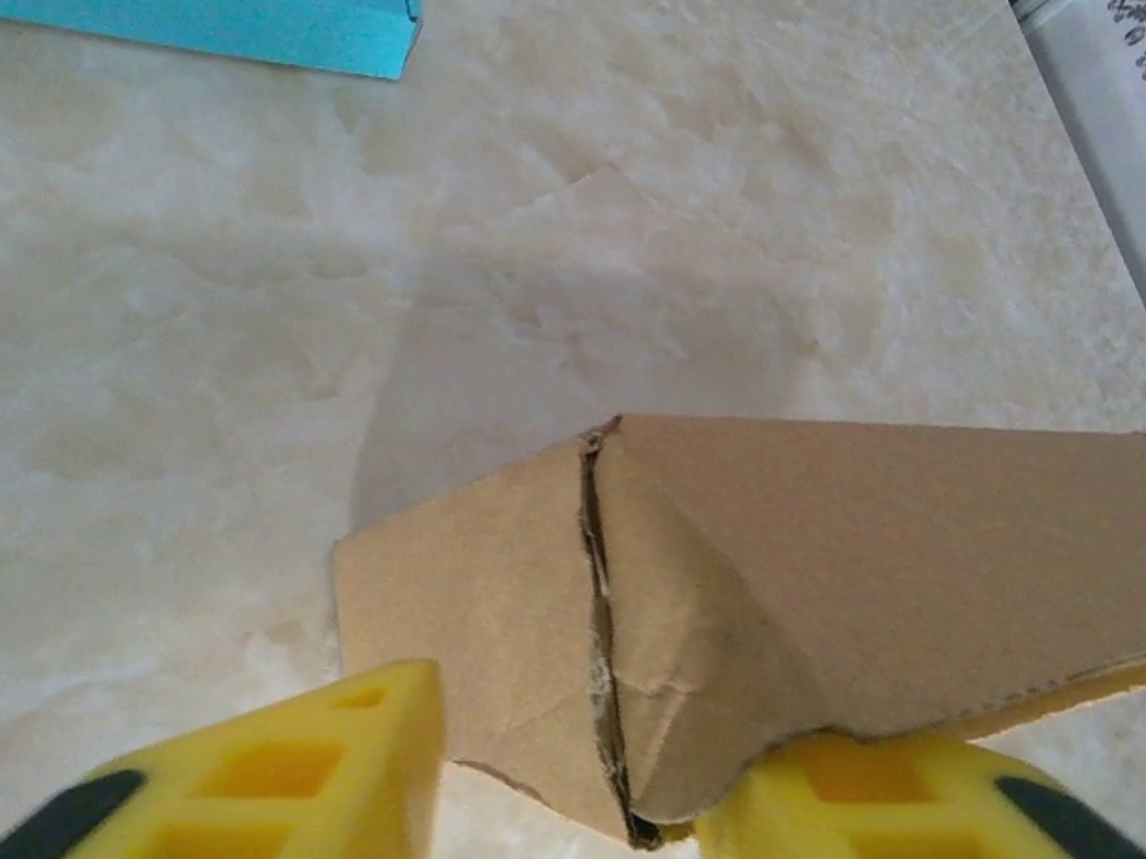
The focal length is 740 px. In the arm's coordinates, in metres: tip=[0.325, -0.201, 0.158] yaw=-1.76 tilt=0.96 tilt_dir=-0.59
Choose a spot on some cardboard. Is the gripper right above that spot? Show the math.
Cardboard: at (670, 598)
Going straight down, the gripper lands at: (565, 700)
Error right in the image: about 0.002 m
Error up in the image: about 0.010 m
Image right, in the arm's axes = (cos(yaw), sin(yaw)) = (cos(-1.76), sin(-1.76)) = (-0.188, -0.982)
Image up, in the arm's axes = (-sin(yaw), cos(yaw)) = (0.982, -0.188)
Move = error right * image right + error up * image up = 0.002 * (-0.188, -0.982) + 0.010 * (0.982, -0.188) = (0.009, -0.004) m
New position = tip + move = (0.325, -0.201) + (0.009, -0.004) = (0.334, -0.205) m
Length of the move = sqrt(0.009^2 + (-0.004)^2) = 0.010 m
Lined up (within 0.02 m)? 0.010 < 0.02, so yes
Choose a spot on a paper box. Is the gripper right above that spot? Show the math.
Paper box: at (321, 19)
Going straight down, the gripper lands at: (565, 700)
Error right in the image: about -0.036 m
Error up in the image: about 0.229 m
Image right, in the arm's axes = (cos(yaw), sin(yaw)) = (cos(-1.76), sin(-1.76)) = (-0.188, -0.982)
Image up, in the arm's axes = (-sin(yaw), cos(yaw)) = (0.982, -0.188)
Move = error right * image right + error up * image up = -0.036 * (-0.188, -0.982) + 0.229 * (0.982, -0.188) = (0.232, -0.008) m
New position = tip + move = (0.325, -0.201) + (0.232, -0.008) = (0.557, -0.209) m
Length of the move = sqrt(0.232^2 + (-0.008)^2) = 0.232 m
Lined up (within 0.02 m)? 0.232 >= 0.02, so no
